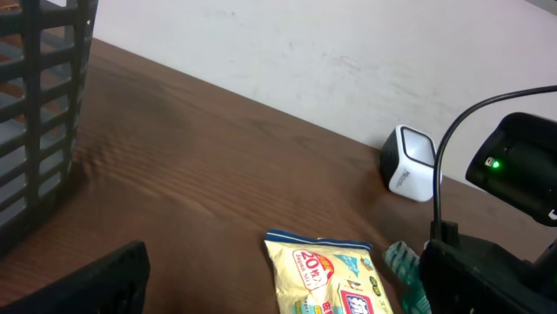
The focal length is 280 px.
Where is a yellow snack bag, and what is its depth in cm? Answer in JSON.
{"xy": [327, 283], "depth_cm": 25.5}
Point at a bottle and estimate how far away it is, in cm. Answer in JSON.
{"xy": [401, 258], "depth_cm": 32.3}
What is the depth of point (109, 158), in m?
0.327
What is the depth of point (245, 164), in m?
0.415
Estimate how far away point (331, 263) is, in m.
0.270
